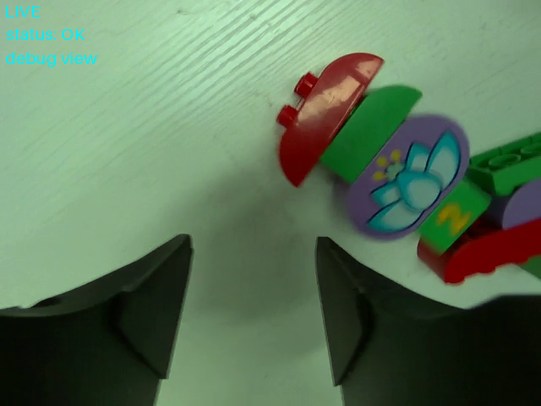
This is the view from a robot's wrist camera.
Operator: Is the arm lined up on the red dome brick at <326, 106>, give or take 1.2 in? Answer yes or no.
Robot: no
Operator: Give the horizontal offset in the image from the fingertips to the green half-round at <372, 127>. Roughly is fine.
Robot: 2 in right
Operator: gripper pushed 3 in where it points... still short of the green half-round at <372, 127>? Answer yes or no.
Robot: no
